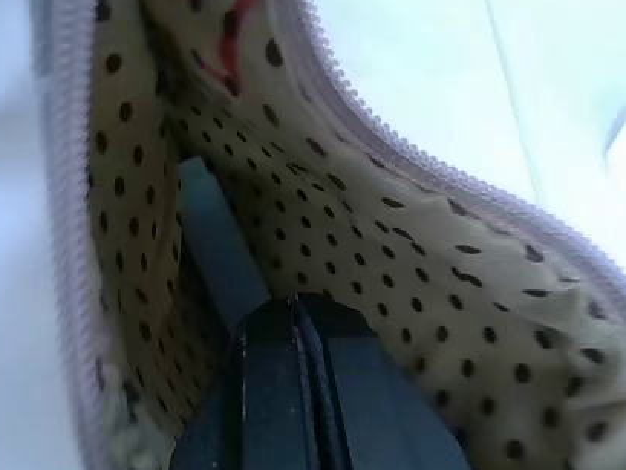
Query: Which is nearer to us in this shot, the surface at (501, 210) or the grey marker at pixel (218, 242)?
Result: The surface at (501, 210)
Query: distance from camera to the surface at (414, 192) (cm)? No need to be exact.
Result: 8 centimeters
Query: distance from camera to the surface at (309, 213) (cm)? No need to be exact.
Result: 11 centimeters
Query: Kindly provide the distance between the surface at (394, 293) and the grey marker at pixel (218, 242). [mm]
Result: 42 millimeters
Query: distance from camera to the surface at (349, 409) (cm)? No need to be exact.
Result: 7 centimeters
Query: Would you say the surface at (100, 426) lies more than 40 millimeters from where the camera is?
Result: Yes
